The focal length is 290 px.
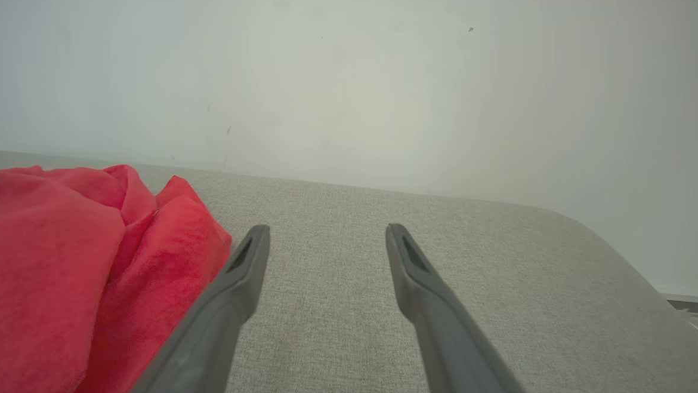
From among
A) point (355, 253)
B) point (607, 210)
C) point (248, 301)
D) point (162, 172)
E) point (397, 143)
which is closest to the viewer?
point (248, 301)

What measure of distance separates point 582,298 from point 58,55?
0.775 m

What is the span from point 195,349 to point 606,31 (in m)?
0.606

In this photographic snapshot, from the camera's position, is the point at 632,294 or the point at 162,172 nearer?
the point at 632,294

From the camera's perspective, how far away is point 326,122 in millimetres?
496

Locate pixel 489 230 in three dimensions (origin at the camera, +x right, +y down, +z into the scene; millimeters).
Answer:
(155, 38, 330)

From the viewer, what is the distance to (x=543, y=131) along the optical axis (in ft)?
1.628

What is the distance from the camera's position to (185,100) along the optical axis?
18.84 inches

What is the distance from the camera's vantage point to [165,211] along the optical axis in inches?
7.02

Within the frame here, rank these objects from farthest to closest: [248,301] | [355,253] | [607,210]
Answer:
[607,210] > [355,253] > [248,301]

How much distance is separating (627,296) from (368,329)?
260 mm

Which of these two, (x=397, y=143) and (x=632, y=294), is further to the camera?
(x=397, y=143)

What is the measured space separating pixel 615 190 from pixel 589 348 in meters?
0.479

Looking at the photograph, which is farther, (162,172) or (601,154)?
(601,154)

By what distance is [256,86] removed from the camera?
0.468m

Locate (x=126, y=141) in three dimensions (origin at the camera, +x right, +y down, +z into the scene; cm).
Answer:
(-41.3, -10.3, 51.7)

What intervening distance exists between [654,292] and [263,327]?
37.9 centimetres

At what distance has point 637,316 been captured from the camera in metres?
0.252

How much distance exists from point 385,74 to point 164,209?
14.96 inches

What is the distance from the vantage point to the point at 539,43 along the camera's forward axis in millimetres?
432

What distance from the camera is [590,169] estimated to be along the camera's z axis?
1.739 ft

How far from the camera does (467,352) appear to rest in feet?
0.201

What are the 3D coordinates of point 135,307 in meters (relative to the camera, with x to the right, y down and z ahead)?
(-0.107, 0.055, 0.138)
